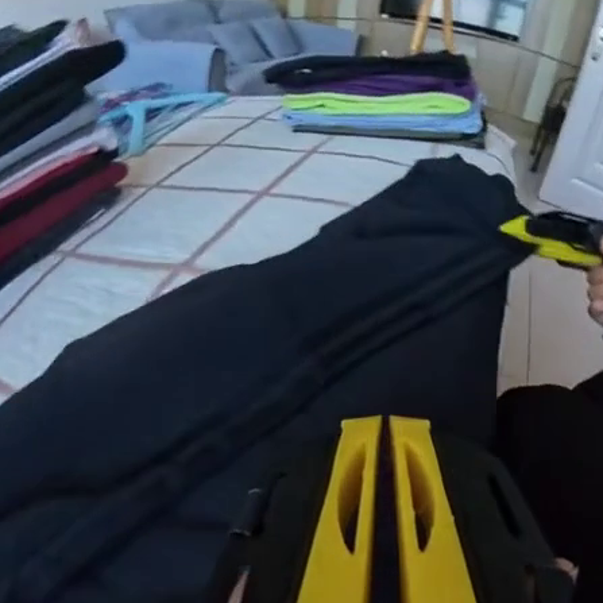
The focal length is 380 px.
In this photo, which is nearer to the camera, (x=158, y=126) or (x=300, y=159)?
(x=300, y=159)

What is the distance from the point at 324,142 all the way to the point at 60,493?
83.5 cm

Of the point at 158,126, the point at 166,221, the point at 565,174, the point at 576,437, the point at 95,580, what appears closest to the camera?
the point at 95,580

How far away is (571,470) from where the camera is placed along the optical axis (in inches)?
11.17

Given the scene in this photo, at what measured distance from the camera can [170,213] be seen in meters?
0.630

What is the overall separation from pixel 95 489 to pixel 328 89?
0.931 m

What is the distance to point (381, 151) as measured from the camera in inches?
32.12

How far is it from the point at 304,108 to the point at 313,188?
39.4cm

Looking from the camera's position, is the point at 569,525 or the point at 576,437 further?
the point at 576,437

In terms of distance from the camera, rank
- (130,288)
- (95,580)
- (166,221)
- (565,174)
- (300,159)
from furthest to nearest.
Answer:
(565,174)
(300,159)
(166,221)
(130,288)
(95,580)

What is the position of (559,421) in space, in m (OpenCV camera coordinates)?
(0.275, 0.113, 0.328)

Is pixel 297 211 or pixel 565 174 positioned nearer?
pixel 297 211

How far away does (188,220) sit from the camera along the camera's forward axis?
603 millimetres

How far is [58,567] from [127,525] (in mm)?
66

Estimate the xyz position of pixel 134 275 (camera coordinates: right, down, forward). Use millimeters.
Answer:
(-224, -44, 501)

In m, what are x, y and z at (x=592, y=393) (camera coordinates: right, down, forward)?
(0.358, 0.090, 0.369)

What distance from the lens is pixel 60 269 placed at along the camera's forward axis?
1.801ft

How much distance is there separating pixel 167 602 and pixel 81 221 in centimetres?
64.0

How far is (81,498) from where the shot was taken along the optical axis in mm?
246

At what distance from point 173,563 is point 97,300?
359 mm

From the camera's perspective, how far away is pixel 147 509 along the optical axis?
24.3cm

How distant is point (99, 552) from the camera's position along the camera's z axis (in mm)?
218

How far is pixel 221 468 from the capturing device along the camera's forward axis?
0.268 metres
